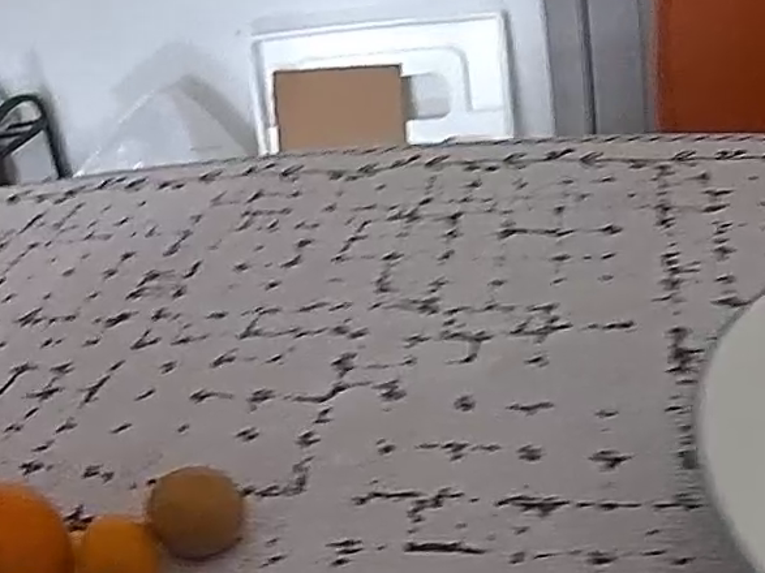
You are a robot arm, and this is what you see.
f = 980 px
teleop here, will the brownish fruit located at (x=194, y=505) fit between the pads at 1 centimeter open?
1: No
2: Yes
1
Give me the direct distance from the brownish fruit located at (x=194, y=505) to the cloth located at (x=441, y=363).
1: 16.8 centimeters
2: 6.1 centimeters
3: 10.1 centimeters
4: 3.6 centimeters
3
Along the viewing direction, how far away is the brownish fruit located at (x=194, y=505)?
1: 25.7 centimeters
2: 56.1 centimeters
1
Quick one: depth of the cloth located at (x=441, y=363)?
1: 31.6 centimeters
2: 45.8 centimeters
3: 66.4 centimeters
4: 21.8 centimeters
1
